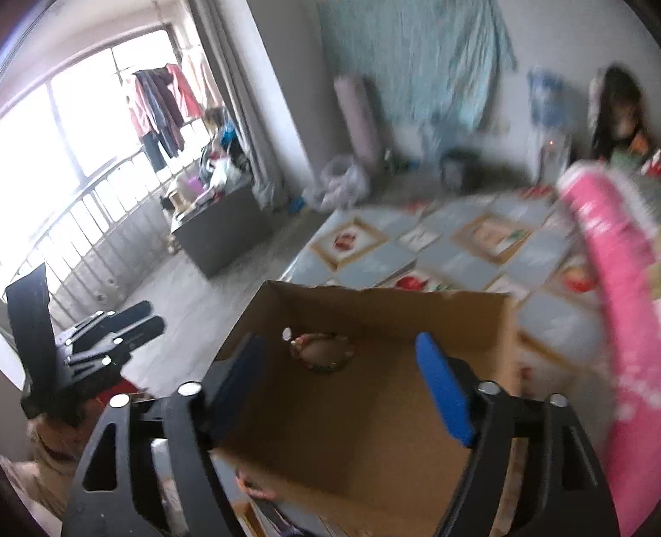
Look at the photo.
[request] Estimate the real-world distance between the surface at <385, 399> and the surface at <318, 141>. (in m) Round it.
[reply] 1.7 m
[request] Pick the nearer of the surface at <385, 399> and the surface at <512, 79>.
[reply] the surface at <385, 399>
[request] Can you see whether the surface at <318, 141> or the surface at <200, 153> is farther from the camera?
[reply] the surface at <200, 153>
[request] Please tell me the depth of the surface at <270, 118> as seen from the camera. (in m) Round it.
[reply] 1.5 m
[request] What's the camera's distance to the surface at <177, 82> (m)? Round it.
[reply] 1.4 m
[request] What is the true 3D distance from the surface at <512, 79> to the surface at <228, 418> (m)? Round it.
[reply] 2.0 m
